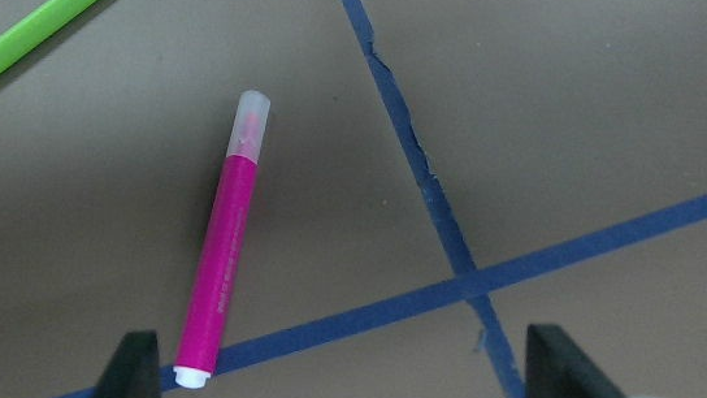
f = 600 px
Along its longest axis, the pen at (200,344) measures 0.13 m.
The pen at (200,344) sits 0.24 m from the camera.
